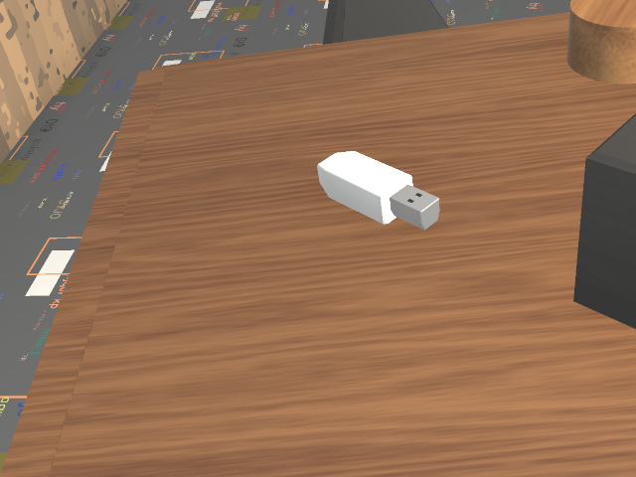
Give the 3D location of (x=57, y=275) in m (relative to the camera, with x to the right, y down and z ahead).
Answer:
(-0.219, 0.031, 0.674)

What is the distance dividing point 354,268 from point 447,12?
828 millimetres

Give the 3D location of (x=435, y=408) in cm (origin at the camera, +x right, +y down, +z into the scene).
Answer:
(2.6, 3.8, 18.0)

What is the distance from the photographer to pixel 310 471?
0.561 feet

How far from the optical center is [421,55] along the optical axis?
31.6 cm

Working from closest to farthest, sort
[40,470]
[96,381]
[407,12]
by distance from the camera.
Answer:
[40,470]
[96,381]
[407,12]

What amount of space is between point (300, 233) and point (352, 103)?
76 millimetres

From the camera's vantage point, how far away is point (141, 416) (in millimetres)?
189

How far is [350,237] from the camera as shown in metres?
0.232

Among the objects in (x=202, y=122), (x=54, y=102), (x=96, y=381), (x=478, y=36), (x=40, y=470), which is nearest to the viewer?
(x=40, y=470)

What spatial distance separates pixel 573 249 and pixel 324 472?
93 mm

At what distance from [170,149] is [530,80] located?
5.16 inches

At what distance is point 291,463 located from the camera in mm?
173

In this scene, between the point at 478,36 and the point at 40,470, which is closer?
the point at 40,470

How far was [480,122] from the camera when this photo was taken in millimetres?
271

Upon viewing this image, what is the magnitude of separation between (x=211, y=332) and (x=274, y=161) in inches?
3.15

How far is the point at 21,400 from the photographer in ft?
1.857

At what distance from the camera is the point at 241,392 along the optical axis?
19.1cm

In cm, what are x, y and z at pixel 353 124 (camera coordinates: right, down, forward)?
(1.2, -4.0, 28.1)

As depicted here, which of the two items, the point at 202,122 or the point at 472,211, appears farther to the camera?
the point at 202,122

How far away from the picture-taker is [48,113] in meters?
0.912

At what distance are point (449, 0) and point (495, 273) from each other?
86.5cm
